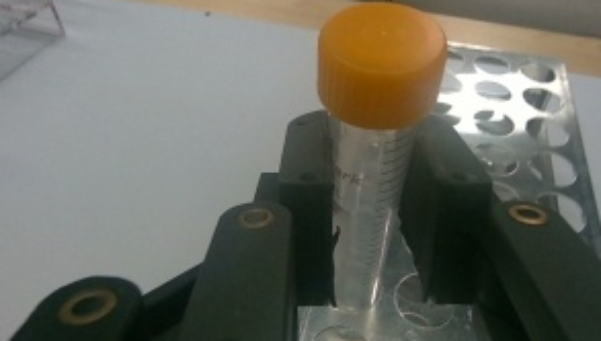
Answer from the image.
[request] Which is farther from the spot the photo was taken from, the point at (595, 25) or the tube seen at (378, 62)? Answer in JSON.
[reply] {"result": "point at (595, 25)"}
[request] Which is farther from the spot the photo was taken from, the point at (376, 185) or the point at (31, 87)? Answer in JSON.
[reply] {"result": "point at (31, 87)"}
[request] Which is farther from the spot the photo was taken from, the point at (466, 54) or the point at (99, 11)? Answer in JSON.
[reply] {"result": "point at (99, 11)"}
